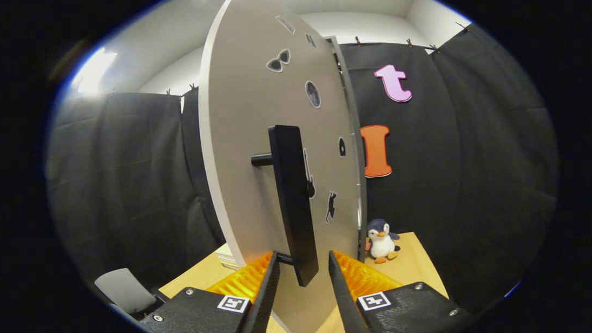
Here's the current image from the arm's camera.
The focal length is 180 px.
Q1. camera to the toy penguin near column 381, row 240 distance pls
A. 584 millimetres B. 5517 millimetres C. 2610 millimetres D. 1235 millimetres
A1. A.

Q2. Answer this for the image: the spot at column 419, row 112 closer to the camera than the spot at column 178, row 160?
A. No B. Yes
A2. B.

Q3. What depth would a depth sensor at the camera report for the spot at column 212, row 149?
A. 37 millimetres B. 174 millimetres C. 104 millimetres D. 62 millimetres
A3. C.

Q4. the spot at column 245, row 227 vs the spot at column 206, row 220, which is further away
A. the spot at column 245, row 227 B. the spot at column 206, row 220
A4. B.

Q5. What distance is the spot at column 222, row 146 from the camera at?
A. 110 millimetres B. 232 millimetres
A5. A.

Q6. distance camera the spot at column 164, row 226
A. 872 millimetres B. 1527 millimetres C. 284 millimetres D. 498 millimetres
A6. A.

